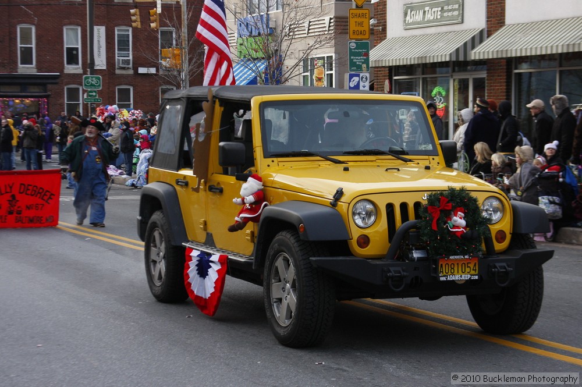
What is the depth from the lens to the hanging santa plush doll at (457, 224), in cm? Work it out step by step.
Edges: (458, 207), (460, 238)
Actual span across the view ≈ 21.8 cm
Span in the image = sqrt((460 - 458)^2 + (238 - 207)^2) = 31 px
Focal length ≈ 880 px
Distance from the camera = focal length * actual span / span in the image = 880 * 21.8 / 31 = 618.8 cm
